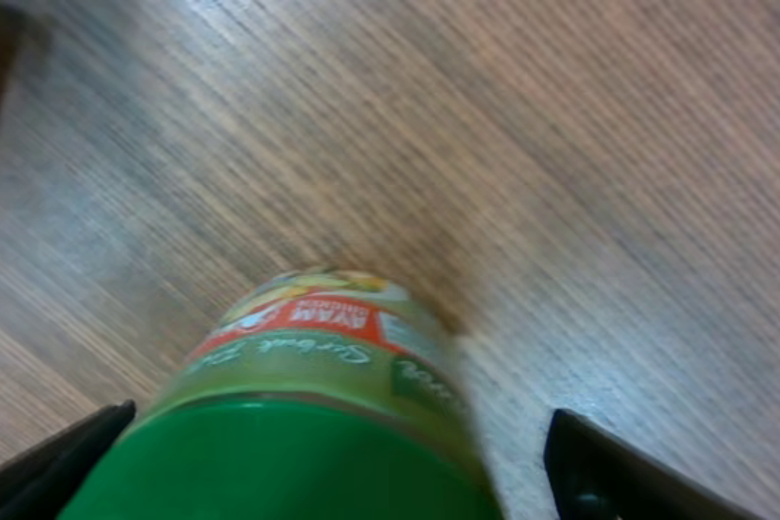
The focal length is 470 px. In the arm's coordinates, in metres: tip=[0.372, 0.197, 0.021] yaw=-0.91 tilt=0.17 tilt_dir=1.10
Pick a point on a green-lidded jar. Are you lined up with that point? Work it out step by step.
Green-lidded jar: pixel (305, 423)
Spot straight below the gripper: (346, 355)
Offset right in the picture ≈ -0.001 m
Offset up in the picture ≈ 0.025 m (as if seen from straight overhead; perspective puts the point's pixel below the landing spot)
Picture right, in the arm's axes = (cos(yaw), sin(yaw)) = (cos(-0.91), sin(-0.91)) = (0.614, -0.790)
Picture up, in the arm's axes = (-sin(yaw), cos(yaw)) = (0.790, 0.614)
Move = offset right * picture right + offset up * picture up = -0.001 * (0.614, -0.790) + 0.025 * (0.790, 0.614) = (0.019, 0.016) m
Goal = tip + move = (0.372, 0.197) + (0.019, 0.016) = (0.391, 0.213) m
Length of the move = sqrt(0.019^2 + 0.016^2) = 0.025 m
Lined up (within 0.02 m)? 0.025 >= 0.02, so no
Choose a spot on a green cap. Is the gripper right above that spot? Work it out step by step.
Green cap: pixel (270, 460)
Spot straight below the gripper: (346, 355)
Offset right in the picture ≈ -0.005 m
Offset up in the picture ≈ 0.023 m (as if seen from straight overhead; perspective puts the point's pixel below the landing spot)
Picture right, in the arm's axes = (cos(yaw), sin(yaw)) = (cos(-0.91), sin(-0.91)) = (0.614, -0.790)
Picture up, in the arm's axes = (-sin(yaw), cos(yaw)) = (0.790, 0.614)
Move = offset right * picture right + offset up * picture up = -0.005 * (0.614, -0.790) + 0.023 * (0.790, 0.614) = (0.015, 0.018) m
Goal = tip + move = (0.372, 0.197) + (0.015, 0.018) = (0.387, 0.215) m
Length of the move = sqrt(0.015^2 + 0.018^2) = 0.023 m
Lined up (within 0.02 m)? 0.023 >= 0.02, so no
